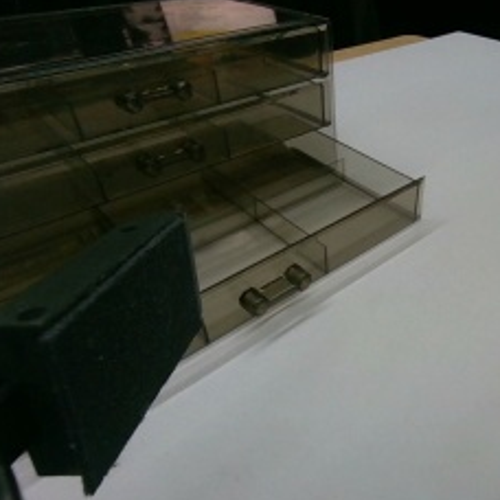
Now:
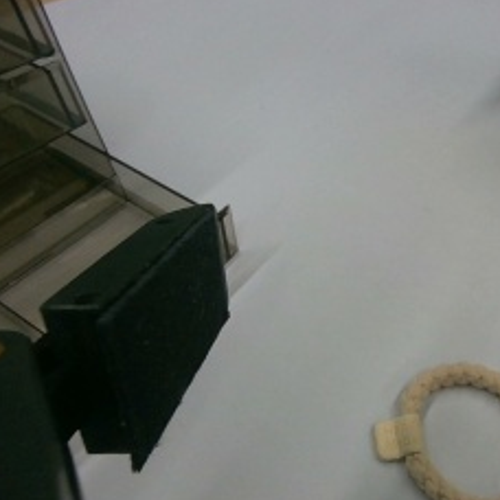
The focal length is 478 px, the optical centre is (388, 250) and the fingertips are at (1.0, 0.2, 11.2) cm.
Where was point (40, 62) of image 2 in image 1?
[316, 80]
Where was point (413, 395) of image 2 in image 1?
out of view
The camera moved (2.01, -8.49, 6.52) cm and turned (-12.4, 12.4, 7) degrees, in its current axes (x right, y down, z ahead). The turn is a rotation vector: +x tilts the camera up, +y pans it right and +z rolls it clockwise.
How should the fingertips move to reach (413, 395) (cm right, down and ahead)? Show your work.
Match in image 1: out of view, so can't triangulate
Depth by eye ≈ 17.8 cm
Right of the camera = (x - centre x) · depth / focal length = (413 - 388) · 17.8 / 478 = 0.9 cm
Down from the camera = (y - centre y) · depth / focal length = (395 - 250) · 17.8 / 478 = 5.4 cm
Offset = (right, down, depth) - fingertips = (0.9, 5.4, 17.8) - (1.0, 0.2, 11.2) = (-0.1, 5.2, 6.6) cm
Between the fingers? no
